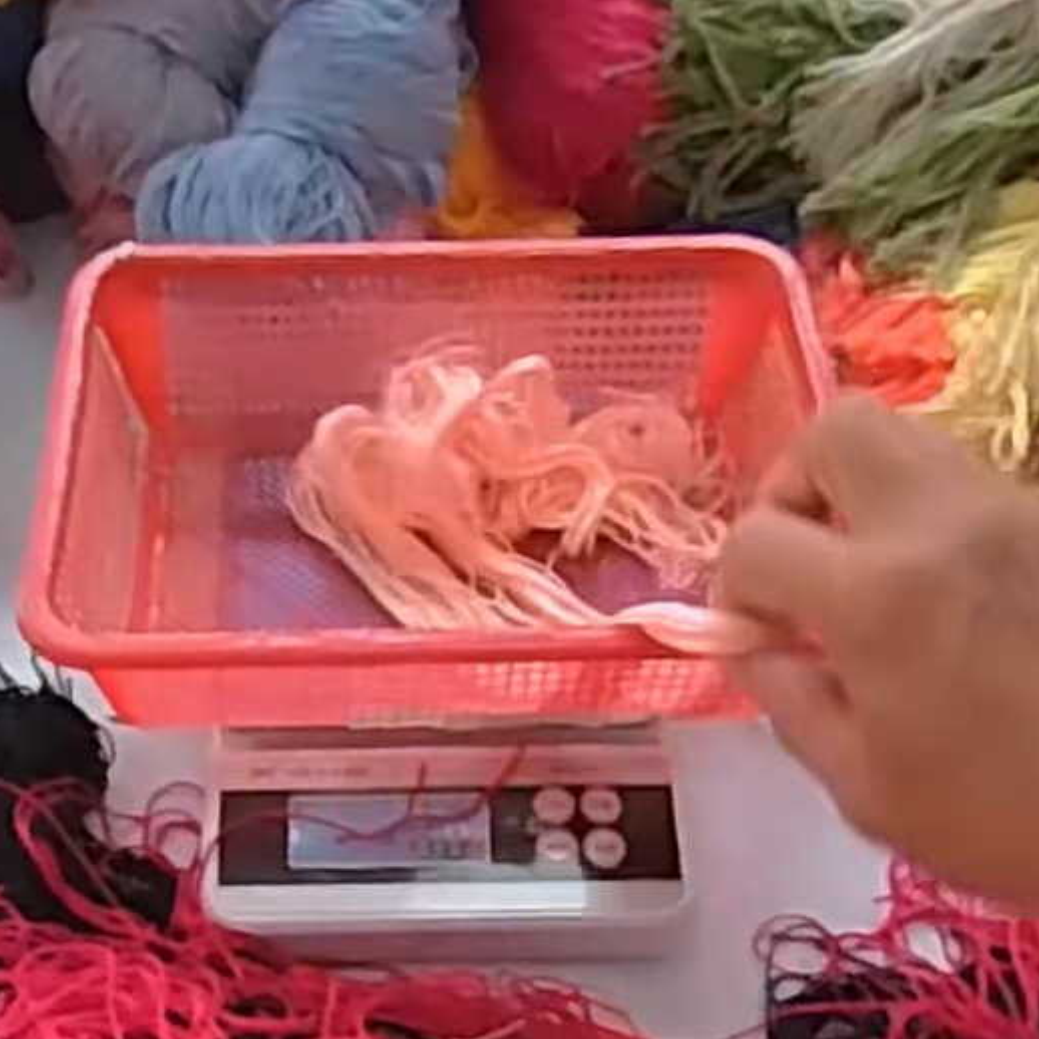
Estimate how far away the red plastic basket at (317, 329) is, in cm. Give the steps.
Edge pixels: (50, 401), (834, 385)
Actual size ≈ 26.2 cm
Size in pixels = √((834 - 50)² + (401 - 385)²) = 784 px
Focal length ≈ 1570 px
Depth = focal length · actual size / size in pixels = 1570 · 26.2 / 784 = 52.5 cm
